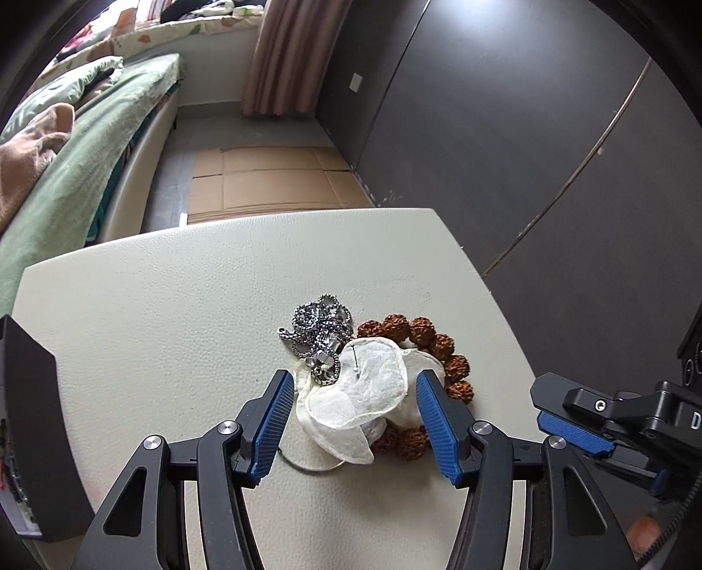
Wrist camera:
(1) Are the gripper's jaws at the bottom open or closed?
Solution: The jaws are open, with a gap between their blue pads.
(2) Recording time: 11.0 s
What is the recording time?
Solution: The recording time is 11.0 s.
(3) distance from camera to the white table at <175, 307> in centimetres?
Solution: 14.5 cm
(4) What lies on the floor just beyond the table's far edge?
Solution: Flattened brown cardboard.
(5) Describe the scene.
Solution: A gripper with blue pads reaches over a white table holding a pile of silver chain jewelry, a crumpled white item and a string of brown textured beads. Behind the table are a bed with green bedding, a curtain and a dark wall. A second gripper is partly visible at the right.
